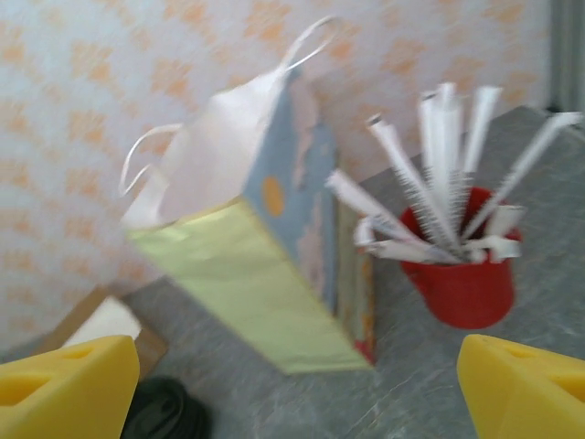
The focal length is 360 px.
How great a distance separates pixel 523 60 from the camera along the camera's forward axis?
507 millimetres

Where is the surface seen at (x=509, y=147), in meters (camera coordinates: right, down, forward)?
(0.303, -0.098, 0.504)

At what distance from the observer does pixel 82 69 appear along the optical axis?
1.466ft

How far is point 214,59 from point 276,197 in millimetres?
290

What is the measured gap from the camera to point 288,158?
290 mm

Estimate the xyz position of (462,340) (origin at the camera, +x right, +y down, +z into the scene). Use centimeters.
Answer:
(16.8, 12.6, 36.0)

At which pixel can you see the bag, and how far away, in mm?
[274, 264], 261 mm

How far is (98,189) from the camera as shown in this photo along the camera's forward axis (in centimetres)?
55.5

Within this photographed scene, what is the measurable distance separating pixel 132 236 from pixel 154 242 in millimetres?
16

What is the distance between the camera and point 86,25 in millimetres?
417

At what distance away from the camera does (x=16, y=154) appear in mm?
504

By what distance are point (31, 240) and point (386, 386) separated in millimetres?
607

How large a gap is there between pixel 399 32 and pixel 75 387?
512mm

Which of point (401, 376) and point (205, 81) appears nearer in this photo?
point (401, 376)

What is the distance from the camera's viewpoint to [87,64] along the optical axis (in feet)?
1.456

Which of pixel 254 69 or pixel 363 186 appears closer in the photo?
pixel 254 69

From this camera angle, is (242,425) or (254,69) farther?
(254,69)

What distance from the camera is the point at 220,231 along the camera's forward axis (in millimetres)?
236
